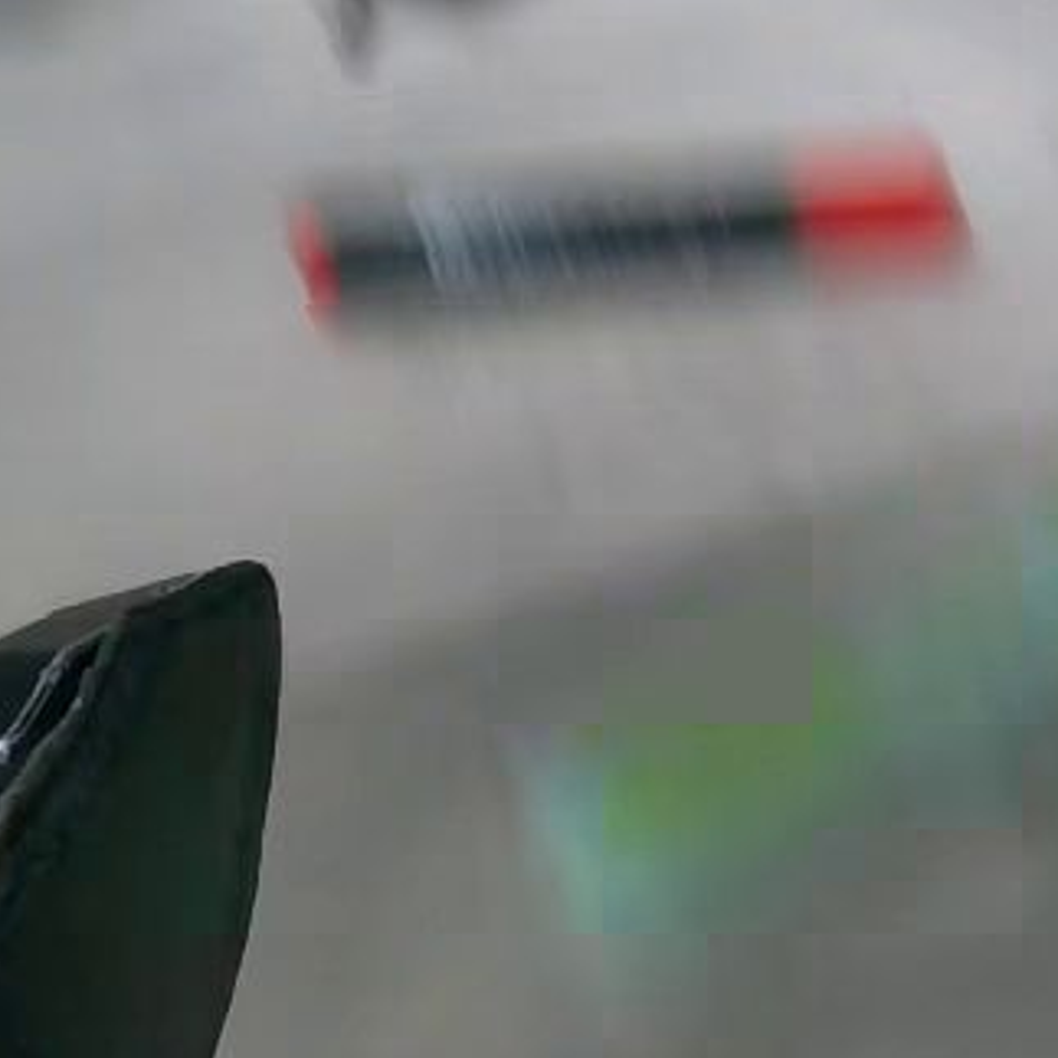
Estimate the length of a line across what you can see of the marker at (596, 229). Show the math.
True size ≈ 12.5 cm
Opposite edges: (296, 255), (959, 199)
Apparent size = √((959 − 296)² + (255 − 199)²) = 665 px
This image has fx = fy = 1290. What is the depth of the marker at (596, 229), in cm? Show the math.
Depth = focal length × true size ÷ apparent size = 1290 × 12.5 ÷ 665 = 24.2 cm
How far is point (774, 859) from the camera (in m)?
0.14
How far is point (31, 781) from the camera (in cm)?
6.4
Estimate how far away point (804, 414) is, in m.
0.20
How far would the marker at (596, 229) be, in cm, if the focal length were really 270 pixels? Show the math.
Depth = focal length × true size ÷ apparent size = 270 × 12.5 ÷ 665 = 5.1 cm
